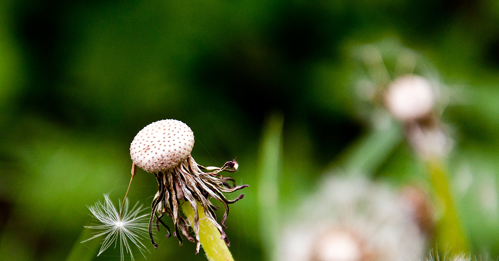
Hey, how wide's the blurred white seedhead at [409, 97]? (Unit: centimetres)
1.0 centimeters

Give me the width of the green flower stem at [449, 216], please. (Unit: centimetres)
0.4 centimeters

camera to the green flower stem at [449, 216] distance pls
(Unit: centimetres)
11.0 centimeters

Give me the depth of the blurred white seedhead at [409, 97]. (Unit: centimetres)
13.5 centimeters

